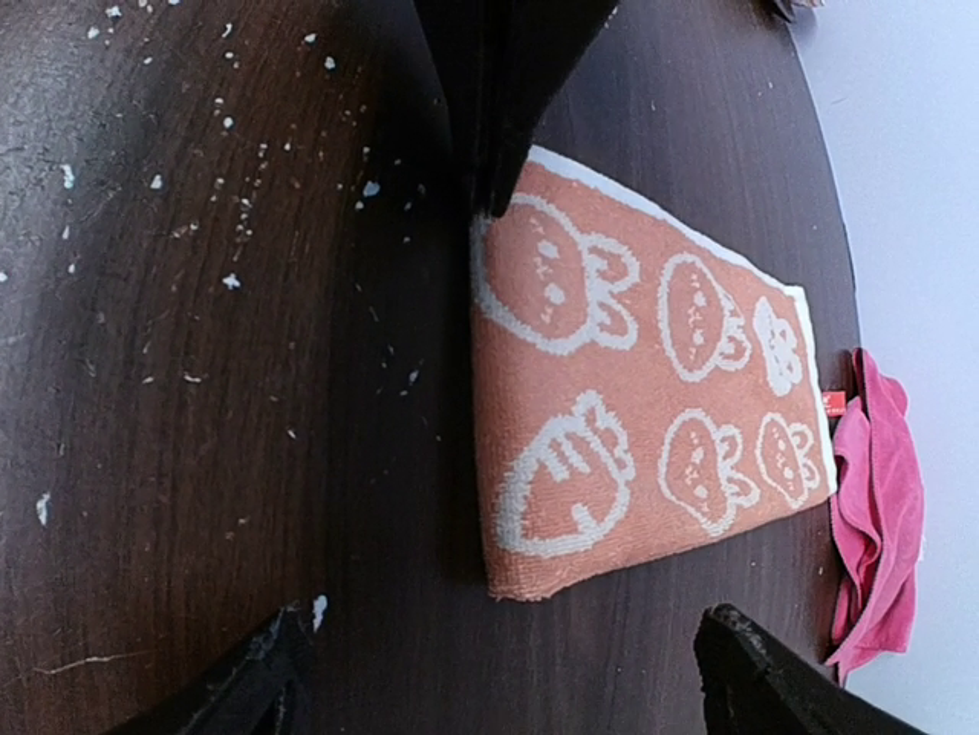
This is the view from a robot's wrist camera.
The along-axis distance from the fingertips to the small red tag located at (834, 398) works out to 19.1 cm.
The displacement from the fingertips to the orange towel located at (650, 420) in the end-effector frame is 4.8 cm right, 0.4 cm up and 8.1 cm forward.
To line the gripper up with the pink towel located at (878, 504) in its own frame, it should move 30.2 cm right and 14.6 cm down.
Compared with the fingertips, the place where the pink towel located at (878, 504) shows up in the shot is higher.
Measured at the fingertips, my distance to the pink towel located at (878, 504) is 38.7 cm.
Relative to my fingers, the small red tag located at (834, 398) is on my right.
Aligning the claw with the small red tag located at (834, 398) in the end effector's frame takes 21.5 cm right and 4.8 cm down.
